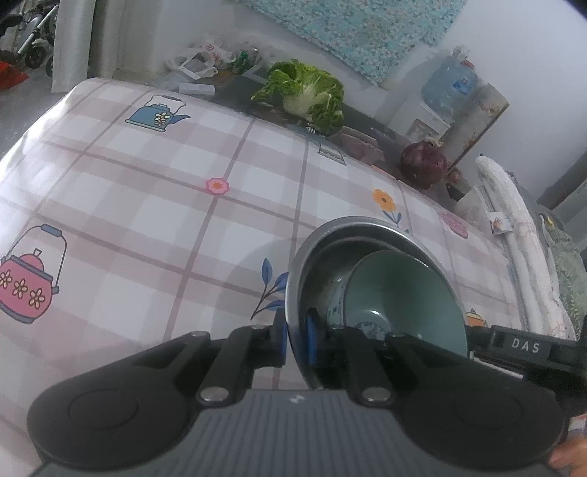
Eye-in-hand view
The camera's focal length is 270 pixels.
depth reading for the point at <274, 162> = 28 cm
est. distance the green leafy cabbage located at <308, 95> to the point at <190, 161> = 28 cm
closer to viewer the point at <380, 132> vs the dark red round vegetable located at <423, 167> = the dark red round vegetable located at <423, 167>
